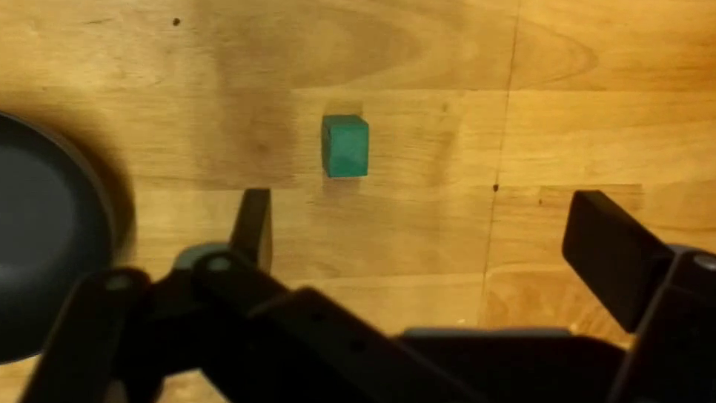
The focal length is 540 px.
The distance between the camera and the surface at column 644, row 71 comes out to 0.44 metres.
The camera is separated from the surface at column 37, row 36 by 0.35 metres.
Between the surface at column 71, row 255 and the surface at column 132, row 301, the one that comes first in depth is the surface at column 132, row 301.
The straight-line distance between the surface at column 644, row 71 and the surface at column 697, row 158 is 0.09 metres.
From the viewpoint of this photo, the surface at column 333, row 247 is 0.43 metres away.
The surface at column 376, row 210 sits 0.43 metres from the camera.
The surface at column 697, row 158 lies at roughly 0.47 metres from the camera.
